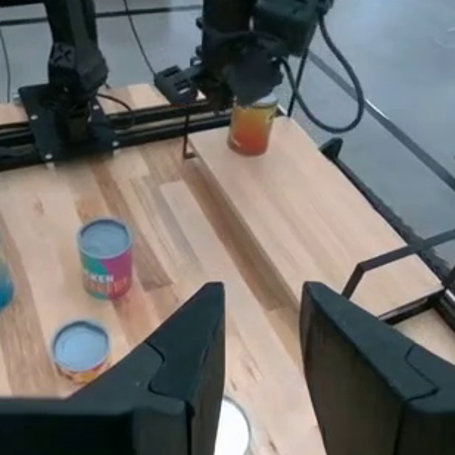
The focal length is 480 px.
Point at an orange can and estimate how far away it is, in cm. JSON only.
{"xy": [251, 118], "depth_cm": 72.8}
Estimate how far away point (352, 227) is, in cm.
68.8
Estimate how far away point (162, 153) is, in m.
0.820
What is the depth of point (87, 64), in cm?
68.0
